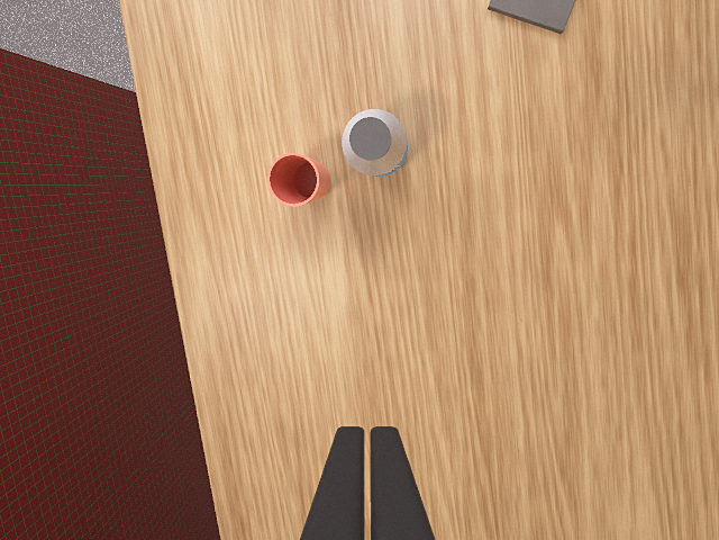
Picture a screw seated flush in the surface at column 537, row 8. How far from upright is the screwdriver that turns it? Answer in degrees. about 0°
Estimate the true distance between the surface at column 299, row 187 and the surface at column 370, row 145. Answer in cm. about 14.4 cm
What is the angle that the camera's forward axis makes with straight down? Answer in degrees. about 11°
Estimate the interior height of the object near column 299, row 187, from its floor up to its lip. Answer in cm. about 7.5 cm
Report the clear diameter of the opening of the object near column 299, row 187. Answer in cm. about 3.9 cm
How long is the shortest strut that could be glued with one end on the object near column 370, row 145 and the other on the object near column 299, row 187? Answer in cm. about 2.6 cm
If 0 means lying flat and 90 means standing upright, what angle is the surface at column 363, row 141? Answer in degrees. about 0°
